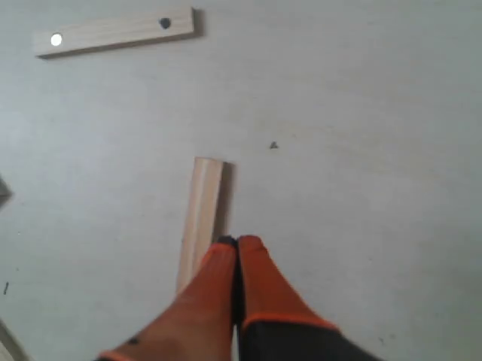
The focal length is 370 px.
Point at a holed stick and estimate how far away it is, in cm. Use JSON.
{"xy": [114, 33], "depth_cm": 24.0}
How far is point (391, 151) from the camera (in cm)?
20.7
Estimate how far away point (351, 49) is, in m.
0.213
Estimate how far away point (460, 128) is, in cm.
20.0
